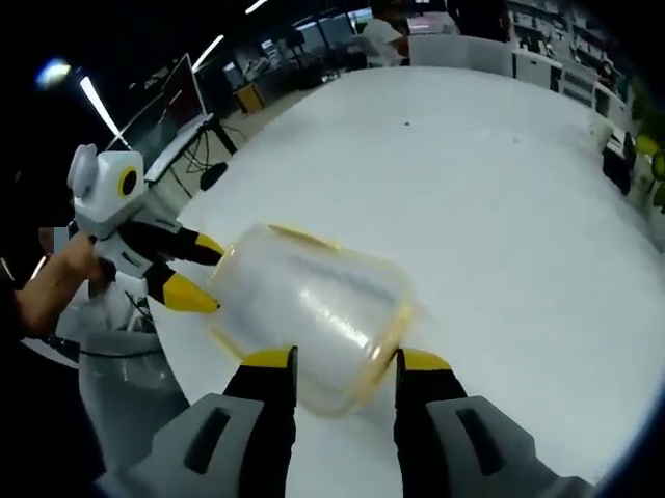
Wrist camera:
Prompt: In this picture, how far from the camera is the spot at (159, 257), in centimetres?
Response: It's about 17.4 centimetres away.

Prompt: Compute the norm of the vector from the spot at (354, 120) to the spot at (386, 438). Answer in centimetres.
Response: Just about 53.7 centimetres.

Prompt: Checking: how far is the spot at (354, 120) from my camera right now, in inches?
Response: That's 16.8 inches.

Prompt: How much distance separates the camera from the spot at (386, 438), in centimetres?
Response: Depth: 13.2 centimetres.

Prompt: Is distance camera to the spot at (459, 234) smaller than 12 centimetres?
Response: nope

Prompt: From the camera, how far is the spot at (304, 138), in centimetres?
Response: It's about 45.1 centimetres away.

